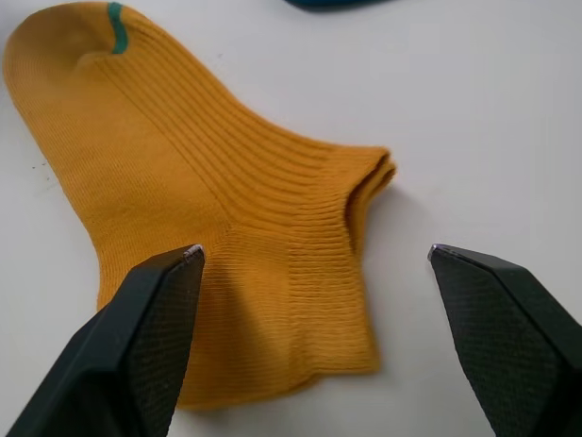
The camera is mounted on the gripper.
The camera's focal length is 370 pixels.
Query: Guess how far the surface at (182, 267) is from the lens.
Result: ~8.2 centimetres
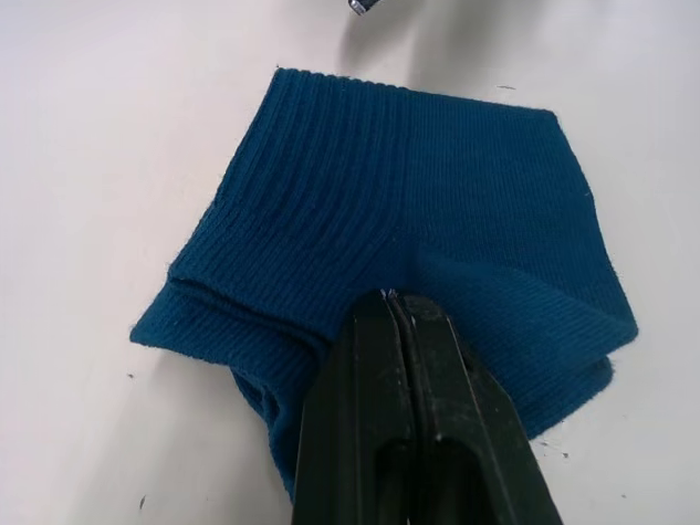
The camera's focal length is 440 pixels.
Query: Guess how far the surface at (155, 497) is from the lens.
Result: ~9.2 centimetres
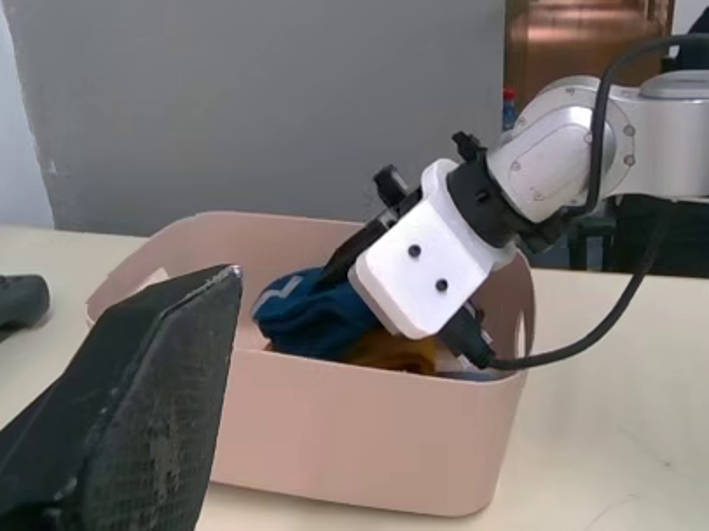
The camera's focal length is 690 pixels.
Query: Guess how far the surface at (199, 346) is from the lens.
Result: ~8.6 centimetres
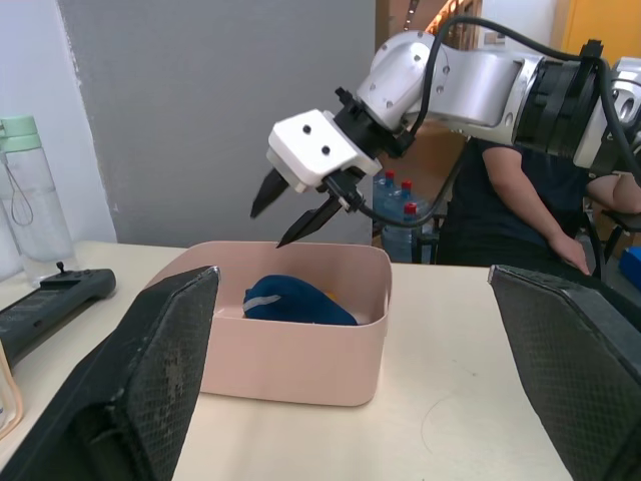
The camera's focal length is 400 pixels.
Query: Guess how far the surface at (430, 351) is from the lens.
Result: ~41.9 centimetres
